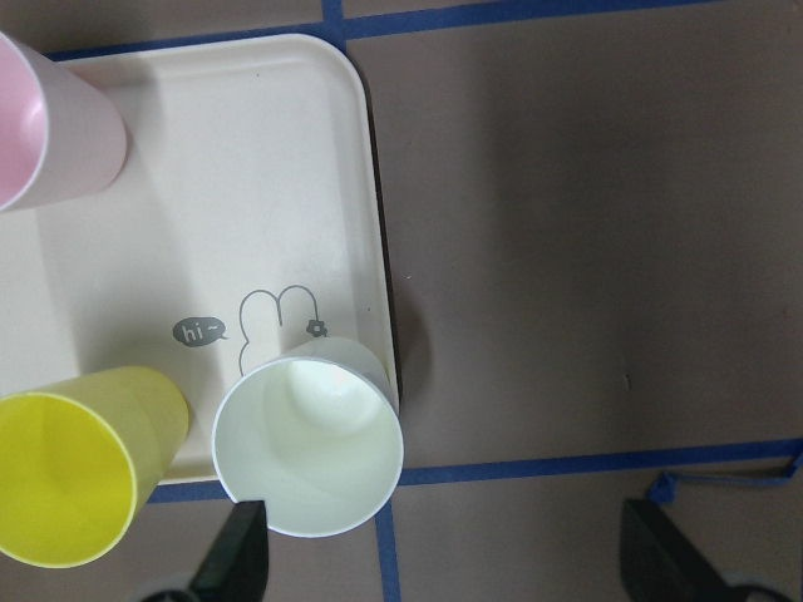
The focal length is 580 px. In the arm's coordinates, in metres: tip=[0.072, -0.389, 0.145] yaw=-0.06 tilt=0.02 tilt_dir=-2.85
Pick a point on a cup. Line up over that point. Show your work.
Cup: pixel (90, 442)
Spot straight below the gripper: (435, 375)
Error right in the picture ≈ -0.173 m
Error up in the picture ≈ -0.024 m
Picture right, in the arm's axes = (cos(yaw), sin(yaw)) = (cos(-0.06), sin(-0.06)) = (0.998, -0.060)
Picture up, in the arm's axes = (-sin(yaw), cos(yaw)) = (0.060, 0.998)
Move = error right · picture right + error up · picture up = -0.173 · (0.998, -0.060) + (-0.024) · (0.060, 0.998) = (-0.174, -0.014) m
Goal = tip + move = (0.072, -0.389) + (-0.174, -0.014) = (-0.102, -0.403) m
Length of the move = √((-0.174)² + (-0.014)²) = 0.175 m
Lined up already (within 0.02 m)? 0.175 ≥ 0.02, so no
